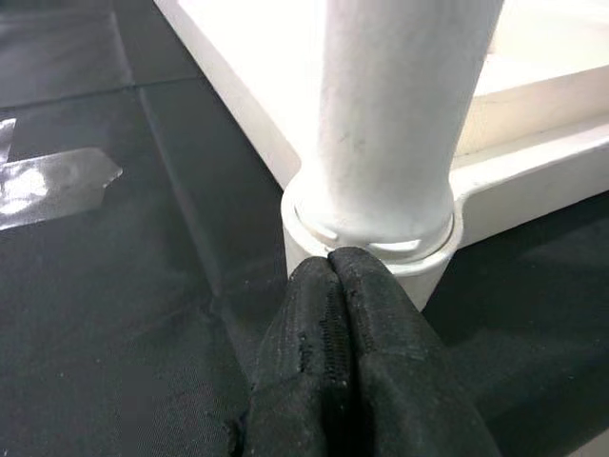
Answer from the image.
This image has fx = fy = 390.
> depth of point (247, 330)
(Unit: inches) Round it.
8 inches
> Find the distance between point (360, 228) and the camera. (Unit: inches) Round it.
4 inches
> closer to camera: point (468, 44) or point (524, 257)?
point (468, 44)
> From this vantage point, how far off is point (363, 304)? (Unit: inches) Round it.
3 inches
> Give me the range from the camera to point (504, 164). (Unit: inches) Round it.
6 inches
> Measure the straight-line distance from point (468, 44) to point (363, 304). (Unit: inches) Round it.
2 inches
